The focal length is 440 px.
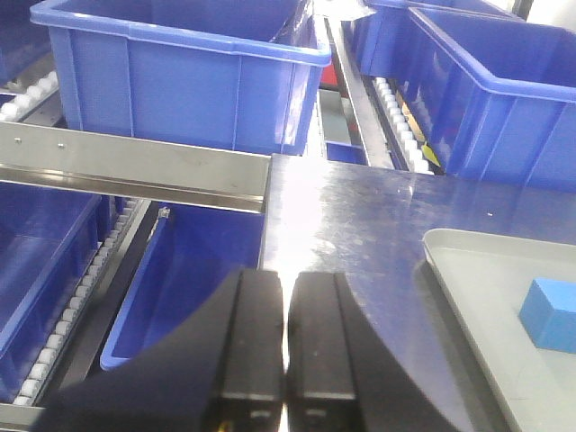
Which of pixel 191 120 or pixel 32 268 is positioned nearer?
pixel 191 120

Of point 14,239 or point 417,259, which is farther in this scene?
point 14,239

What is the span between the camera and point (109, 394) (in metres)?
0.07

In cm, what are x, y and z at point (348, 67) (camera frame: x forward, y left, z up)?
(88.5, -14.1, 26.1)

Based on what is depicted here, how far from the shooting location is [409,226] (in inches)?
17.68

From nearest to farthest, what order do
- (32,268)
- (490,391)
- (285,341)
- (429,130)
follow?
(285,341), (490,391), (429,130), (32,268)

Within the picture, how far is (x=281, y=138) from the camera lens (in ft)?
1.93

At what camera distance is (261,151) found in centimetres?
60.2

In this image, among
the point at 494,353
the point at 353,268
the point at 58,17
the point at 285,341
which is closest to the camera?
the point at 285,341

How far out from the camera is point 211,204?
64.9 centimetres

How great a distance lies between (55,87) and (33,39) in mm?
84

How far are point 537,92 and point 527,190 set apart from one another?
0.12 metres

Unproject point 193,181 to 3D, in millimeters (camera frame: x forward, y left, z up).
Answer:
(626, 119, 24)

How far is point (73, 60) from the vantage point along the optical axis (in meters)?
0.53

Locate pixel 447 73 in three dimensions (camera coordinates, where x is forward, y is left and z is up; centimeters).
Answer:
(64.9, -24.5, 18.2)

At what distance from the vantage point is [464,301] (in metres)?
0.35

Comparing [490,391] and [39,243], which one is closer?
[490,391]

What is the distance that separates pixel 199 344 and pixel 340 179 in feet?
1.49

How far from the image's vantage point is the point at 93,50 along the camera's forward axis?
526 millimetres

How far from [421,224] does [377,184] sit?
0.09 metres

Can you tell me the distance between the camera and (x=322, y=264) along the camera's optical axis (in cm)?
37.1

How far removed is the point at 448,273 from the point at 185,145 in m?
0.36

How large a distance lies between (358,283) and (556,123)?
15.13 inches
